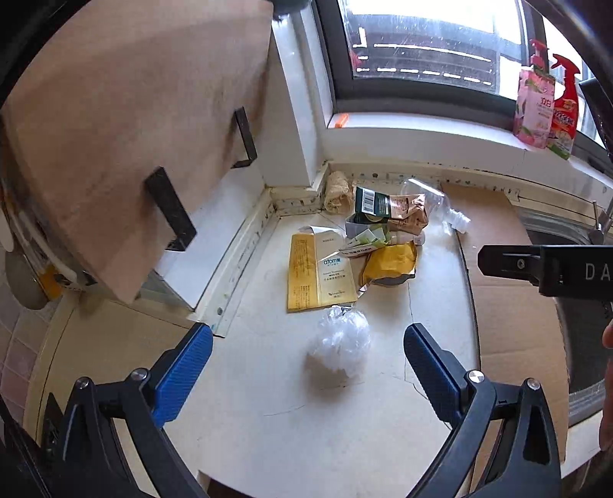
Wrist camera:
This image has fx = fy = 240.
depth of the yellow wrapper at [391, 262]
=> I'd estimate 10.5 inches.
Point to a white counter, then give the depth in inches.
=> [307, 429], 7.8 inches
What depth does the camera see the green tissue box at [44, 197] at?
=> I'd need a view that shows the green tissue box, and this one doesn't.
